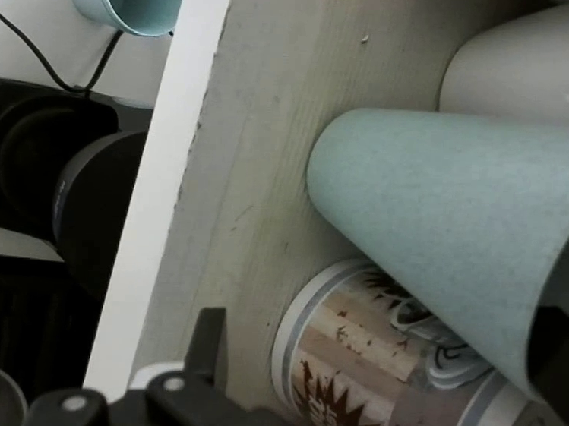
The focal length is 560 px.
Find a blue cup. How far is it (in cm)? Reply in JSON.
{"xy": [482, 220], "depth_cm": 16.0}
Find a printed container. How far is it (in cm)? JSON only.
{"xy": [385, 358], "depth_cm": 23.0}
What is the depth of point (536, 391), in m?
0.155
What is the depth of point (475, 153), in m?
0.173
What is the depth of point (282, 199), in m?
0.247
